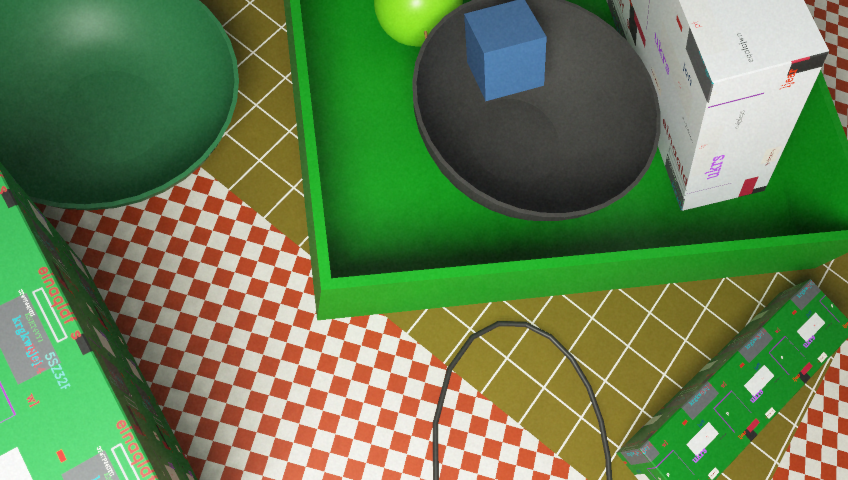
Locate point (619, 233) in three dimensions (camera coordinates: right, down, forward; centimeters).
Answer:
(15.2, -0.5, 57.2)

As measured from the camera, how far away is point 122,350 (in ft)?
1.431

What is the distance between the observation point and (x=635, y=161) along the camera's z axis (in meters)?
0.538

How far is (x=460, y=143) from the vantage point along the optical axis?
569 mm

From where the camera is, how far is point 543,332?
0.532m

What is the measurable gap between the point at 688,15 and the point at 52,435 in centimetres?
38.9

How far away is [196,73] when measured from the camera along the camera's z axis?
0.542 metres

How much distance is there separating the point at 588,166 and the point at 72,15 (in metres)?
0.399

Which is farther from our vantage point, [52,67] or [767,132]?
[52,67]

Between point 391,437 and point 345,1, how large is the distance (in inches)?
13.75

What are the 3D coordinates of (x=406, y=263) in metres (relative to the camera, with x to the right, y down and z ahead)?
(-0.013, 0.017, 0.533)

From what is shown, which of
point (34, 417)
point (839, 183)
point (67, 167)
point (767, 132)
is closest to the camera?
point (34, 417)

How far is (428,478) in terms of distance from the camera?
1.598 ft

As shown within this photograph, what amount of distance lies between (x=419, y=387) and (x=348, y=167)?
0.171 meters

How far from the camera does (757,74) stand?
0.404 metres

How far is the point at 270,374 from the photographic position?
1.618 ft

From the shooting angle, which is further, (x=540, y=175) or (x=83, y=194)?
(x=540, y=175)
